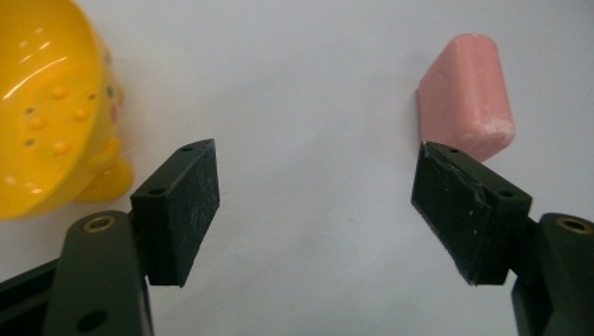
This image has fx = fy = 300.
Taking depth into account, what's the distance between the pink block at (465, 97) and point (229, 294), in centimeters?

Approximately 16.4 centimetres.

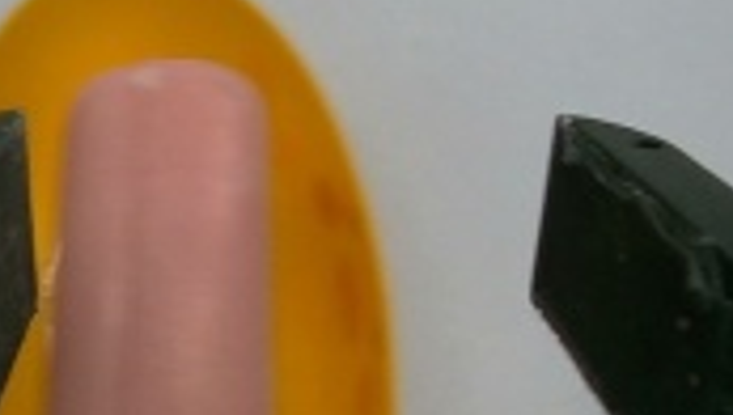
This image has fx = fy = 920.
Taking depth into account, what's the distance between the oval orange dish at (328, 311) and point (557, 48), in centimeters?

Approximately 10.7 centimetres.

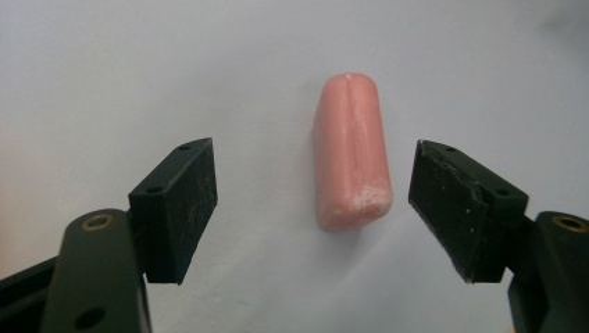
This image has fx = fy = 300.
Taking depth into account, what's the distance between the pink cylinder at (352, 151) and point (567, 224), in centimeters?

Approximately 8.3 centimetres.

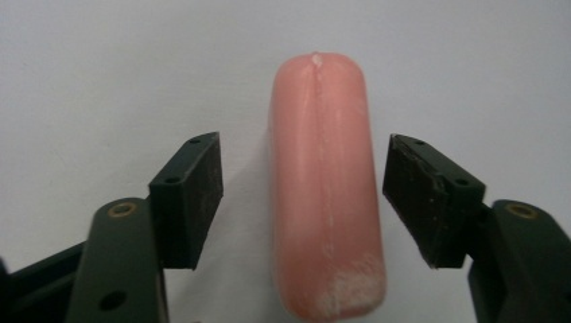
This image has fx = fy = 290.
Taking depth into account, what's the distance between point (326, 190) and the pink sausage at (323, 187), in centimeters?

Approximately 0.1 centimetres.

